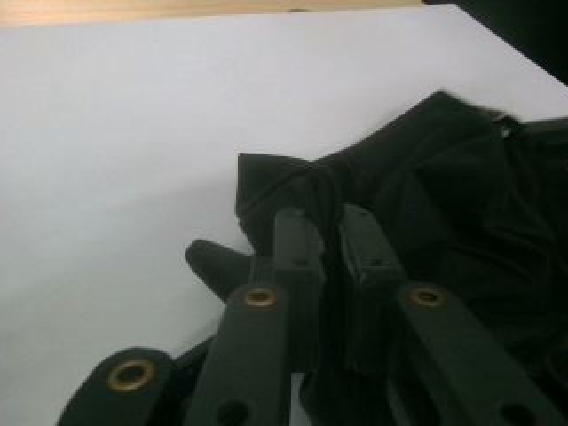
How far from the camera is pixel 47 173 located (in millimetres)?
198

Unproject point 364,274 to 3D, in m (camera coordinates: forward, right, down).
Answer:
(0.078, 0.016, 0.012)

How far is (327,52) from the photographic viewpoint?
1.166ft

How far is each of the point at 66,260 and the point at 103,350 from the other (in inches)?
1.83

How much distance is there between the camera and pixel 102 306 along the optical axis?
166mm

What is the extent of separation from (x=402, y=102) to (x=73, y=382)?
31.3cm

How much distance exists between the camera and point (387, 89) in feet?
1.132

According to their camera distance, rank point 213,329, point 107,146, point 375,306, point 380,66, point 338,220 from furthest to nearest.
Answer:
point 380,66 → point 107,146 → point 213,329 → point 338,220 → point 375,306

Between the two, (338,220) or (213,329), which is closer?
(338,220)

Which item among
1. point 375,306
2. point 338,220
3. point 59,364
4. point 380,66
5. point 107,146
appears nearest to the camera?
point 375,306

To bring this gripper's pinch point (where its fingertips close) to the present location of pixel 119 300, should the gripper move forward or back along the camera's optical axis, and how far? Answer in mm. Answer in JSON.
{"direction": "forward", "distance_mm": 56}

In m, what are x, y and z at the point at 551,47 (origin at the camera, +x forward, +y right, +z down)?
(0.526, 0.368, -0.229)

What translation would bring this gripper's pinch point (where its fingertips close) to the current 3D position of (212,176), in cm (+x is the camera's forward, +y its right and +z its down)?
(11.4, -5.2, -2.9)

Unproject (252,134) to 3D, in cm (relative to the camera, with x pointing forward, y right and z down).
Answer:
(25.9, -2.1, -5.3)

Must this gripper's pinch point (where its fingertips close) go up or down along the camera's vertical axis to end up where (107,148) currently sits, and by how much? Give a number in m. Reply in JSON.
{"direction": "up", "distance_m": 0.044}

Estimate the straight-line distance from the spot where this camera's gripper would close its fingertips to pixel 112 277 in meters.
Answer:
0.109

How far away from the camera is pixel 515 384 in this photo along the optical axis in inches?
2.01

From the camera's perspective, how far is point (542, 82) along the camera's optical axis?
0.454 meters

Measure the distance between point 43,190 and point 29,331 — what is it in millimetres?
72

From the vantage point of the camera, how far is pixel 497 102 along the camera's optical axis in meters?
0.391

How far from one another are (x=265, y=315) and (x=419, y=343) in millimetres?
26

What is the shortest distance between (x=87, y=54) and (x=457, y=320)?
284 millimetres

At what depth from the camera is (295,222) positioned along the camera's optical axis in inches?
4.18

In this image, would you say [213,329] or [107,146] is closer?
[213,329]

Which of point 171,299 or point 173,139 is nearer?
point 171,299

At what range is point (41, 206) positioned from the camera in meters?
0.186

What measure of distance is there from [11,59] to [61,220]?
0.130m
